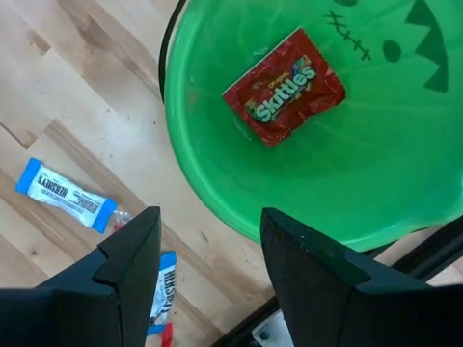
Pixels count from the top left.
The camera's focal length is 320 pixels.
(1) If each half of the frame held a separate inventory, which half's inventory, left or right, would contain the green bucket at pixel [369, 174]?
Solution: Right
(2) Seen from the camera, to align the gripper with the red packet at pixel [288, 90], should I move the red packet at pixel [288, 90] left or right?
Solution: Left
